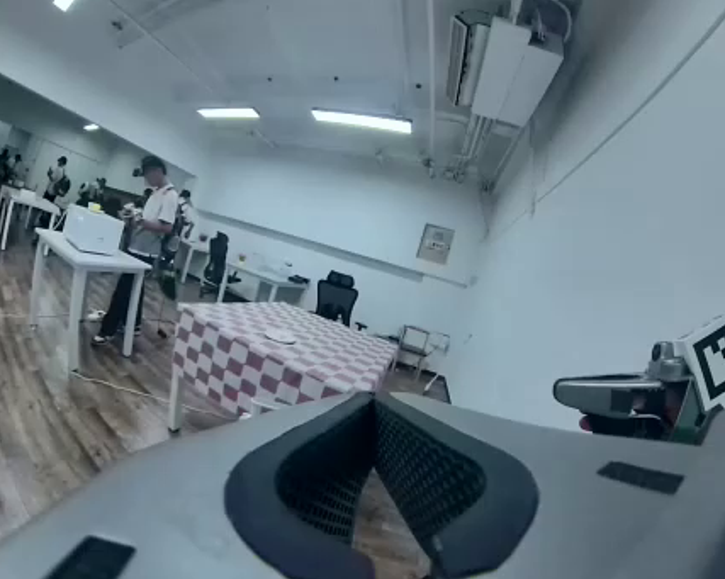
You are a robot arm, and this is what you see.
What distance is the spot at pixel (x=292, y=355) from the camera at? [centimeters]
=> I'd estimate 105.6 cm.
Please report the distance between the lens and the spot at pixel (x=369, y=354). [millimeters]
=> Its depth is about 1438 mm.
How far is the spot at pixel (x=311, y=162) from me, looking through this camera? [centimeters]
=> Depth: 411.1 cm.
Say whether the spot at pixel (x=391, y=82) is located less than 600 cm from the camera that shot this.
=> yes
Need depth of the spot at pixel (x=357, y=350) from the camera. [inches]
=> The camera is 56.3 in from the spot at pixel (x=357, y=350).
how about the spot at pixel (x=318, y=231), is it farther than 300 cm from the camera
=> yes
